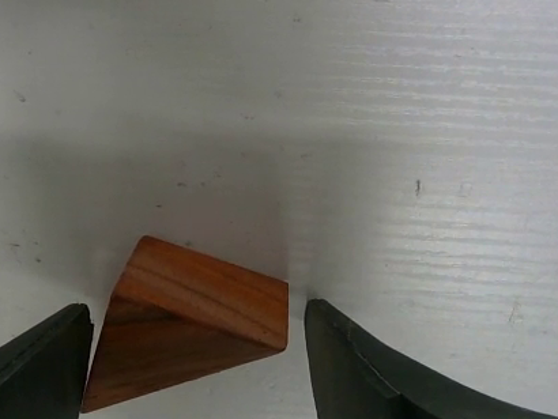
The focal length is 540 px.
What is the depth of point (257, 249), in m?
0.144
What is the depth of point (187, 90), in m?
0.125
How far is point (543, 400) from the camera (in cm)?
15.6
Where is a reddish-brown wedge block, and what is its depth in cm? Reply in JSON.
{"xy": [191, 314], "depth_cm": 12.5}
